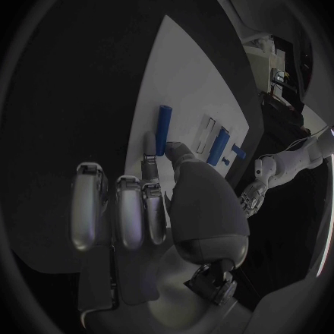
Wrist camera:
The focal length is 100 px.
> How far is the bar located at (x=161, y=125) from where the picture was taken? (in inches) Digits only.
4.5
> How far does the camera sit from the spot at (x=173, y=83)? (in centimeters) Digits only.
11.0
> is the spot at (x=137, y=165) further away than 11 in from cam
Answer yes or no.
no
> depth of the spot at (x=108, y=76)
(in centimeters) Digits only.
7.4
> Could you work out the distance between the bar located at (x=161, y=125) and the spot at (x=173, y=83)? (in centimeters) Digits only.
4.6
